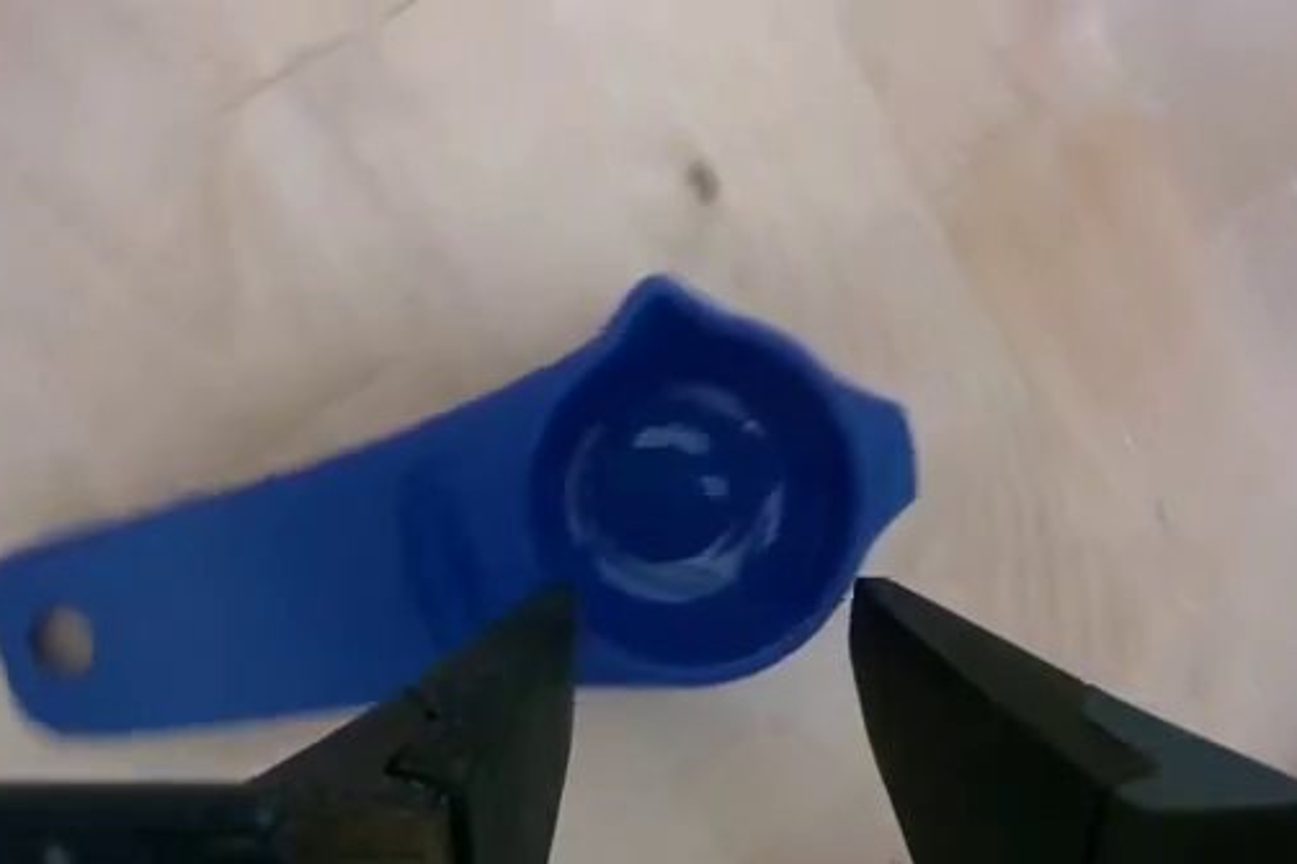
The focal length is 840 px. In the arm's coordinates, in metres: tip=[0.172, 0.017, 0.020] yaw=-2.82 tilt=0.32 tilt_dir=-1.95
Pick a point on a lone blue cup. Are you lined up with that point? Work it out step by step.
Lone blue cup: pixel (702, 504)
Where the gripper would land: (680, 583)
Error right in the image ~ 0.004 m
Error up in the image ~ 0.011 m
Image right, in the arm's axes = (cos(yaw), sin(yaw)) = (cos(-2.82), sin(-2.82)) = (-0.949, -0.316)
Image up, in the arm's axes = (-sin(yaw), cos(yaw)) = (0.316, -0.949)
Move = error right * image right + error up * image up = 0.004 * (-0.949, -0.316) + 0.011 * (0.316, -0.949) = (0.000, -0.012) m
Goal = tip + move = (0.172, 0.017) + (0.000, -0.012) = (0.172, 0.005) m
Length of the move = sqrt(0.000**2 + (-0.012)**2) = 0.012 m
Lined up (within 0.02 m)? 0.012 < 0.02, so yes
